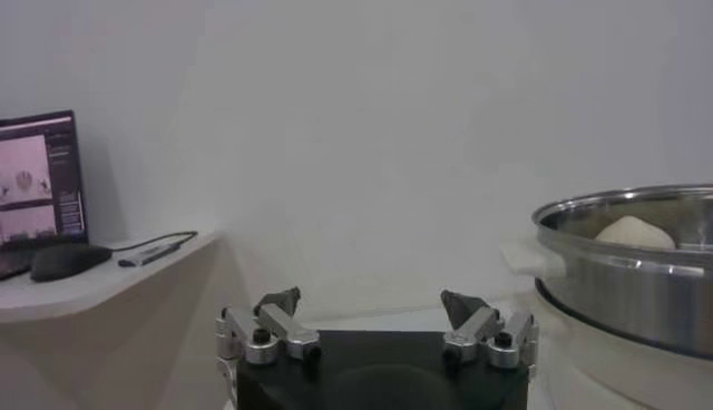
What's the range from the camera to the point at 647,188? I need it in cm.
44.6 centimetres
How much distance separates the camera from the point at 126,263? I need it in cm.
50.6 centimetres
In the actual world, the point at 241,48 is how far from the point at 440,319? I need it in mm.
616 millimetres
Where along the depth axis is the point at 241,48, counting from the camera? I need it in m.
0.683 metres
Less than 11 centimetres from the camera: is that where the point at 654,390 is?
no
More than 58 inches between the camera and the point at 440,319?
no
